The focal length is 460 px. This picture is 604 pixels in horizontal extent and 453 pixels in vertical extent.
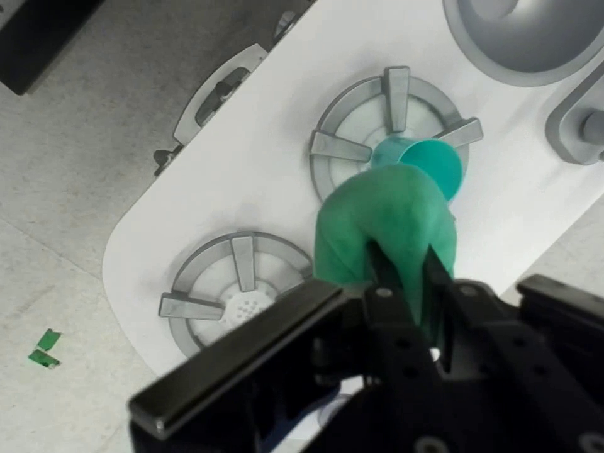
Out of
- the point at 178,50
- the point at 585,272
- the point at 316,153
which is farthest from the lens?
the point at 585,272

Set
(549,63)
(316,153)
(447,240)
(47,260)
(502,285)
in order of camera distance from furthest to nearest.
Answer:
(47,260), (502,285), (549,63), (316,153), (447,240)

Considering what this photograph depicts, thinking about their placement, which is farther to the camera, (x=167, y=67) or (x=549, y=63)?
(x=167, y=67)

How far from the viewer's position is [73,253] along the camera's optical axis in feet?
2.582

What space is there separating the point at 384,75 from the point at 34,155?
0.613 meters

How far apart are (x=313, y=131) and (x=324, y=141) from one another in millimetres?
12

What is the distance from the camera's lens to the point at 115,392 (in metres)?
0.876

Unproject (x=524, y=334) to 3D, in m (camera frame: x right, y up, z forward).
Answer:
(0.050, -0.024, 0.101)

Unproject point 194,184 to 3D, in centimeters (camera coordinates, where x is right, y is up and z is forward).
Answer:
(-8.1, 3.2, 35.5)

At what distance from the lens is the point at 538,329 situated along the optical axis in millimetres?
115

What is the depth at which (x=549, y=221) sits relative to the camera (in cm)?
40.9

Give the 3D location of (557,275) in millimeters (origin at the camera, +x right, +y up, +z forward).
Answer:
(522, -100, 919)

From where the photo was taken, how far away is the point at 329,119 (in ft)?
1.156

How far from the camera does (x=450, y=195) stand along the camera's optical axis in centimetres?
30.3

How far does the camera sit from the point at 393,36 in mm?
350

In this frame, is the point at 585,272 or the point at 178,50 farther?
the point at 585,272

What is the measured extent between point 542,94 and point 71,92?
653 mm

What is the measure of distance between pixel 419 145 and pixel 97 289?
68.7cm

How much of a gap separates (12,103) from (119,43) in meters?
0.182

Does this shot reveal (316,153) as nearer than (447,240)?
No

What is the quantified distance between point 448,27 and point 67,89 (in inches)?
23.36

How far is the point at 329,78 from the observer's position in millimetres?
350

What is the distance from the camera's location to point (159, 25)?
71.4 cm
